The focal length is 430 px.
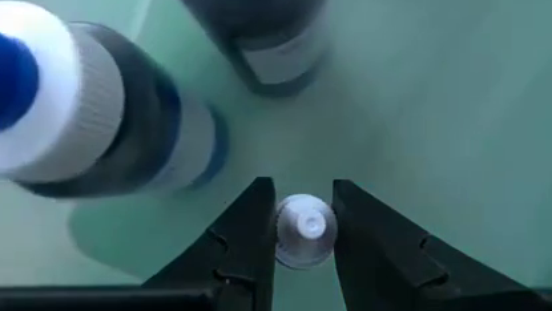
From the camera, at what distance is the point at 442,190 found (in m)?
0.150

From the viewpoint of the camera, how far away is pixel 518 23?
0.498 feet

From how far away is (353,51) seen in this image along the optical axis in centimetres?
15.6

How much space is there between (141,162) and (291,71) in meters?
0.062

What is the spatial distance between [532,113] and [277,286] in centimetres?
10.7

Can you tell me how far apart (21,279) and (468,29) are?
18.7cm

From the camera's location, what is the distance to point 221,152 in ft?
0.513

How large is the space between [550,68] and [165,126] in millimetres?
136

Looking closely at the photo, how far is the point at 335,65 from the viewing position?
15.6 cm

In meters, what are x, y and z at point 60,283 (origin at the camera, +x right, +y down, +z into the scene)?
(-0.078, 0.047, 0.158)

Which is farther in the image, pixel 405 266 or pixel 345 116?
pixel 345 116

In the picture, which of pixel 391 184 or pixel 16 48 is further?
pixel 391 184

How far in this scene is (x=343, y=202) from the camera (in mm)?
92

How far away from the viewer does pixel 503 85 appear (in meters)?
0.151

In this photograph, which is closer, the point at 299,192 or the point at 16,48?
the point at 16,48

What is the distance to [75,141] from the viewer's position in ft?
0.217

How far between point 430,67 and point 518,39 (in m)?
0.033

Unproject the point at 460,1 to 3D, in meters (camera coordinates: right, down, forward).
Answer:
(0.067, -0.056, 0.154)

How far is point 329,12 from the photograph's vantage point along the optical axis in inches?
6.18

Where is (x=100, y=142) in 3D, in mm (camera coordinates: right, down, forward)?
(-29, -2, 71)
